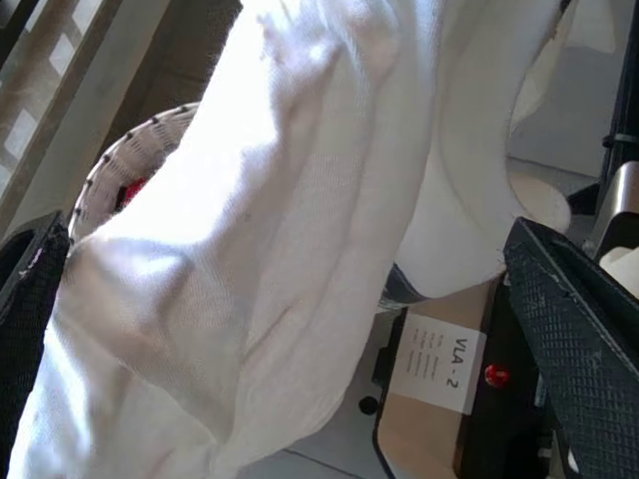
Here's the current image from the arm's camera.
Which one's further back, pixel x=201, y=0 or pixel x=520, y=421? Pixel x=201, y=0.
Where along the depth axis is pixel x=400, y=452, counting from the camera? ~673 mm.
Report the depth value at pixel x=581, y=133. ~1098 mm.
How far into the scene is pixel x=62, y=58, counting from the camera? ~867 mm.
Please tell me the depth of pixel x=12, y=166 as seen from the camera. ~809 mm.
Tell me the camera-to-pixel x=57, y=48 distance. ~872 mm.
